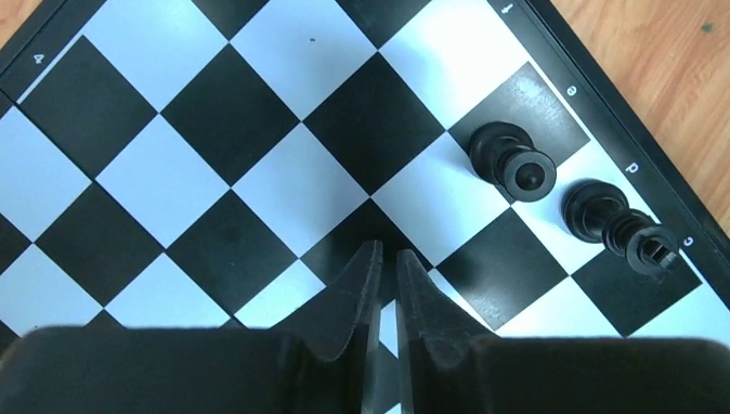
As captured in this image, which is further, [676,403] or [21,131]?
[21,131]

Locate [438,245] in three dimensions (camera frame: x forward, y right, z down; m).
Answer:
(0.151, 0.024, 0.012)

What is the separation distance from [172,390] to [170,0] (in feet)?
0.448

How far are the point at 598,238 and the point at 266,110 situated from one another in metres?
0.107

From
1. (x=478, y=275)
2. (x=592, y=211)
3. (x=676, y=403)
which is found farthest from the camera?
(x=478, y=275)

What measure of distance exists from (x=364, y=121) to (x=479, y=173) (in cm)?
3.8

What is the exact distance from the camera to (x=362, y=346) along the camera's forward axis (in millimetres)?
77

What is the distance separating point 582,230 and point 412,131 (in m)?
0.060

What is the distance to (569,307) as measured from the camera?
0.504 ft

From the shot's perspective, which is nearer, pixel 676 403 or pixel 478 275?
pixel 676 403

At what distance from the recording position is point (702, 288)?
14.9 cm

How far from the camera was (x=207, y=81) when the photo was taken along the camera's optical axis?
144 mm

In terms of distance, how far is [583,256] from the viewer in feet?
0.488

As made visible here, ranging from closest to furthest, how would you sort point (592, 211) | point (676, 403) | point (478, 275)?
point (676, 403), point (592, 211), point (478, 275)

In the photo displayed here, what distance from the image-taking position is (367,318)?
0.303 ft

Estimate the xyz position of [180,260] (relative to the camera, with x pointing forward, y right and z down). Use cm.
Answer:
(16.0, -6.2, 1.8)

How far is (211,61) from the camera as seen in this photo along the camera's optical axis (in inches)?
5.60

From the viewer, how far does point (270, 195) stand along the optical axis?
151 mm

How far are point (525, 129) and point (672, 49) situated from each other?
59 mm

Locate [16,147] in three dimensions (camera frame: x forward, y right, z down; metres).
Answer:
(0.154, -0.112, -0.019)

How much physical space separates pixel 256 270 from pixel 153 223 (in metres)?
0.037

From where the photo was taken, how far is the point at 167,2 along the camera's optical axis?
0.139 meters
